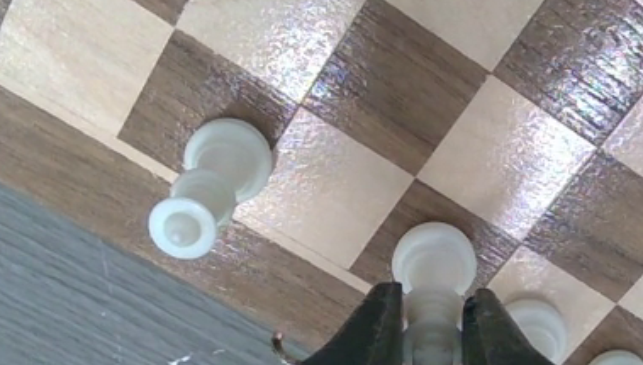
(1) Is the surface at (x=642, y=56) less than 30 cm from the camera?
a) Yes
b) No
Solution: a)
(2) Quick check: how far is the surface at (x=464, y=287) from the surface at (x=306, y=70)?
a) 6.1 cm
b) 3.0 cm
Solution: a)
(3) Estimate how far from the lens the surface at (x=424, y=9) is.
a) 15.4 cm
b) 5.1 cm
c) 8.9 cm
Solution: a)
